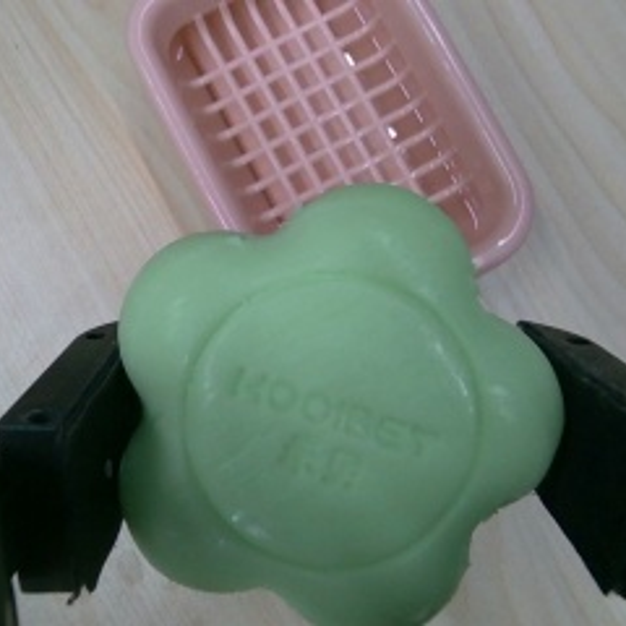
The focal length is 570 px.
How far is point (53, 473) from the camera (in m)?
0.066
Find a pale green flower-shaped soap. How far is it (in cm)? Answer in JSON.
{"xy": [353, 423], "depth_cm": 6.9}
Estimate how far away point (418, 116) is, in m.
0.183
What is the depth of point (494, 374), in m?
0.071
